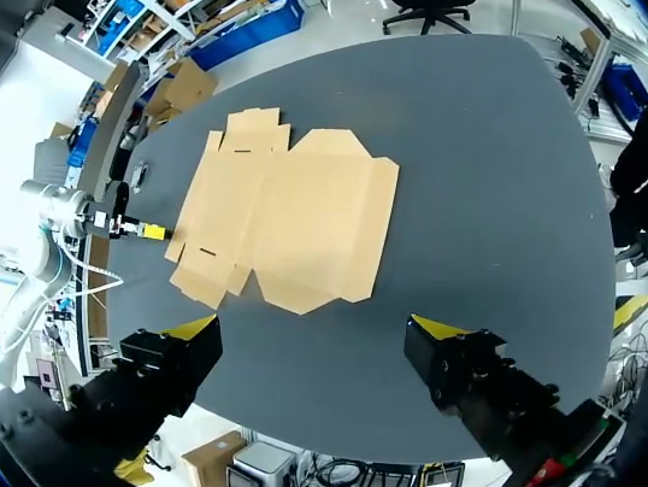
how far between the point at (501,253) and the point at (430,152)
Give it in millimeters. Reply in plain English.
I get 159 mm.

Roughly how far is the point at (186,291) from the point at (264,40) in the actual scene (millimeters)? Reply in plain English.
Approximately 2250 mm.

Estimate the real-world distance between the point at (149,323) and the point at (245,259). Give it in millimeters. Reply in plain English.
Approximately 327 mm.

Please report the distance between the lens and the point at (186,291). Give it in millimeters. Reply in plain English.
Maybe 423 mm.

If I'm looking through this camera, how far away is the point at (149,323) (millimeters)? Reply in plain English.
Around 459 mm.

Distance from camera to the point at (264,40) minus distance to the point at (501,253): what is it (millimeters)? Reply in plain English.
The point at (264,40) sits 1406 mm further back.

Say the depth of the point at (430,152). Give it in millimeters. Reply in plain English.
About 302 mm from the camera.

